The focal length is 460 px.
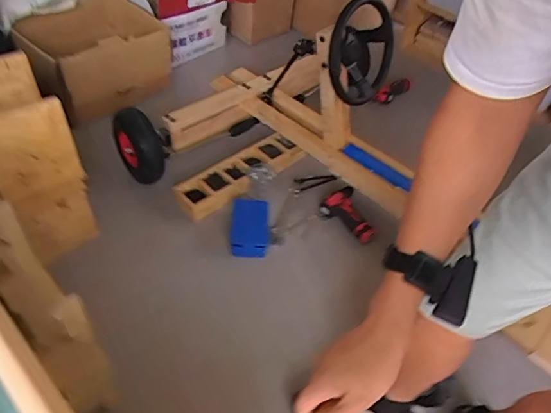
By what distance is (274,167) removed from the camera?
1.588 m

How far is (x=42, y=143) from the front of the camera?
1121 millimetres

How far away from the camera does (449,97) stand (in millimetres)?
444

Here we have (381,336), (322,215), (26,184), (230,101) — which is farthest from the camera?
(230,101)

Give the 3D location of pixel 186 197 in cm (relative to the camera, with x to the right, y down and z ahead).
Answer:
(-28.2, -3.0, 145.4)

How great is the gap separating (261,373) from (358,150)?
0.756 meters

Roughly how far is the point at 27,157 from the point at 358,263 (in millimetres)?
927

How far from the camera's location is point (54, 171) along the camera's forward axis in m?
1.173

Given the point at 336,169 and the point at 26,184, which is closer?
the point at 26,184

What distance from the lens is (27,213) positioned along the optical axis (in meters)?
1.144

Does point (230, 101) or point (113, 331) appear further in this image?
point (230, 101)

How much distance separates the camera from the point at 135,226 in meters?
1.428

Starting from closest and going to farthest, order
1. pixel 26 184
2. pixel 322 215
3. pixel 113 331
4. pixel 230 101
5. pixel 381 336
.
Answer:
pixel 381 336
pixel 26 184
pixel 113 331
pixel 322 215
pixel 230 101

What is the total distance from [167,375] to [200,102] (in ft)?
2.939

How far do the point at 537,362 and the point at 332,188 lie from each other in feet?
2.657

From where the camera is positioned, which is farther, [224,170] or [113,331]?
[224,170]

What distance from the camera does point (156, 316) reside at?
1.286 m

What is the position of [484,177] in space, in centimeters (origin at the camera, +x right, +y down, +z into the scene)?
(20.4, -2.8, 44.6)

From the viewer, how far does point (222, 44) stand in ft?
7.146

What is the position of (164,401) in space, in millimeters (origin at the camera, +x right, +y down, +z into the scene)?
(-276, 487, 1141)

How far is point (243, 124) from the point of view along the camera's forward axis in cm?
170.3

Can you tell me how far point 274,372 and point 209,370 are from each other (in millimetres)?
171

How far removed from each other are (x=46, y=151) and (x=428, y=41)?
1875 mm
